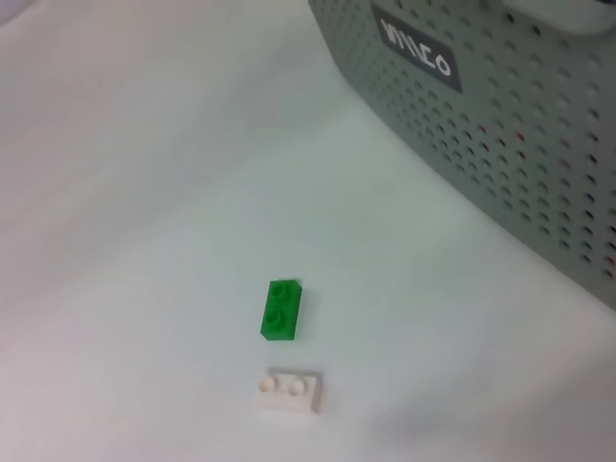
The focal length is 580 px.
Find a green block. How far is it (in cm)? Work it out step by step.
Pixel: (280, 309)
Edges: (276, 339), (287, 279)
Size in the image = √((287 − 276)² + (339 − 279)²) = 61 px
Real size ≈ 3.3 cm
Distance from the camera = focal length × real size / size in the image = 580 × 3.3 / 61 = 31.4 cm
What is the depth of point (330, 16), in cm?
32.0
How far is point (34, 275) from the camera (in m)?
0.41
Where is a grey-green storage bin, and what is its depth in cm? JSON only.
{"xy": [500, 124], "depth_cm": 21.7}
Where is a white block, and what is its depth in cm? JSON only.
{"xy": [288, 390], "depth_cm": 27.9}
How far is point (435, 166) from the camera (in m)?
0.31
